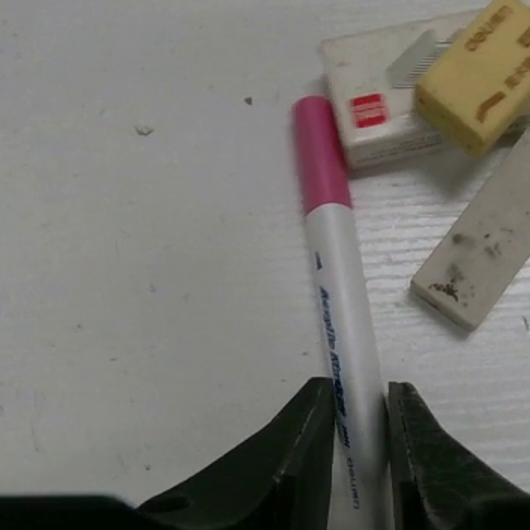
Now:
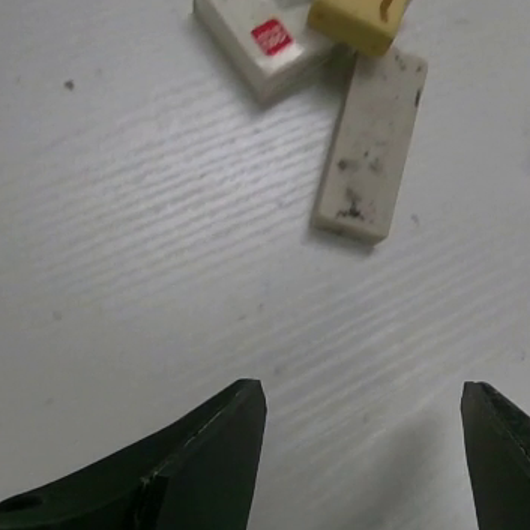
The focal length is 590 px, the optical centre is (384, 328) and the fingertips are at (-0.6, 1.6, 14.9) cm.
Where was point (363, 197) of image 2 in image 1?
[467, 277]
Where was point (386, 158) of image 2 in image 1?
[508, 246]
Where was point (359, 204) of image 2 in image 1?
[459, 284]
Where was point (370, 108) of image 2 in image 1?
[509, 192]
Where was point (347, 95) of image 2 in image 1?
[492, 173]
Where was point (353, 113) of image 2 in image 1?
[489, 192]
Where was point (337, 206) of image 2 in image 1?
[433, 277]
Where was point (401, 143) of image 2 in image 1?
out of view
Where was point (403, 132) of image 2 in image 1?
out of view
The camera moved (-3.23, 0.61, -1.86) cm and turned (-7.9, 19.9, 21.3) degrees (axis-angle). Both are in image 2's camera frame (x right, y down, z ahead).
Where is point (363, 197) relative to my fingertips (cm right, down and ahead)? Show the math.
Same point in image 1: (467, 277)
Lens distortion: small
Corrected for the turn = (467, 277) rotated by (7.9, -19.9, -21.3) degrees = (222, 204)
Disparity in x = 222 − 363 = -141 px
Pixels from centre = 222 − 384 = -162 px
Depth = (focal length × move right − pixels from centre × move ahead) ÷ disparity = (590 × (-3.23) − (-162) × (-1.86)) ÷ (-141) = (-1905.7 − 301.32) ÷ (-141) = -2207.02 ÷ (-141) = 15.7 cm
Right of the camera = (x − centre x) × depth ÷ focal length = (363 − 384) × 15.7 ÷ 590 = -0.6 cm
Down from the camera = (y − centre y) × depth ÷ focal length = (197 − 328) × 15.7 ÷ 590 = -3.5 cm
Offset = (right, down, depth) − fingertips = (-0.6, -3.5, 15.7) − (-0.6, 1.6, 14.9) = (0.0, -5.1, 0.8) cm
Would closing now pinch that exact spot? no
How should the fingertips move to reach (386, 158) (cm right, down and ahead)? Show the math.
Same point in image 1: (508, 246)
Lens distortion: small
Corrected for the turn = (508, 246) rotated by (7.9, -19.9, -21.3) degrees = (251, 160)
Disparity in x = 251 − 386 = -135 px
Pixels from centre = 251 − 384 = -133 px
Depth = (focal length × move right − pixels from centre × move ahead) ÷ disparity = (590 × (-3.23) − (-133) × (-1.86)) ÷ (-135) = (-1905.7 − 247.38) ÷ (-135) = -2153.08 ÷ (-135) = 15.9 cm
Right of the camera = (x − centre x) × depth ÷ focal length = (386 − 384) × 15.9 ÷ 590 = 0.1 cm
Down from the camera = (y − centre y) × depth ÷ focal length = (158 − 328) × 15.9 ÷ 590 = -4.6 cm
Offset = (right, down, depth) − fingertips = (0.1, -4.6, 15.9) − (-0.6, 1.6, 14.9) = (0.7, -6.2, 1.0) cm
Would closing now pinch that exact spot? no
